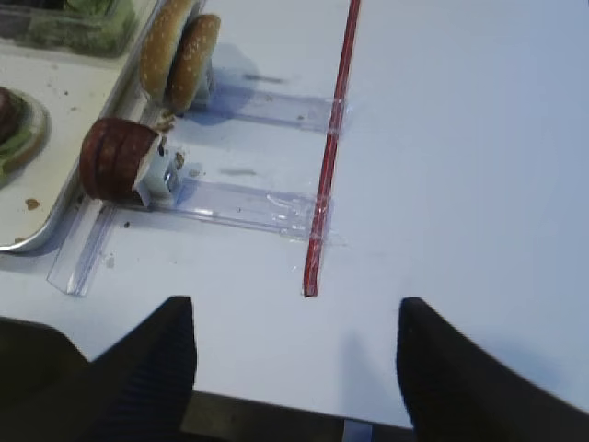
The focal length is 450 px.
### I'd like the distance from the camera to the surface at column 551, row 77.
Roughly 45.2 centimetres.

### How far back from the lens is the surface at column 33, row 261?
Approximately 33.8 centimetres.

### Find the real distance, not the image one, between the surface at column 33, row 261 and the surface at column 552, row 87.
They're about 48.7 centimetres apart.

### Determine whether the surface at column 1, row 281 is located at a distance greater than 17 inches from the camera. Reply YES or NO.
NO

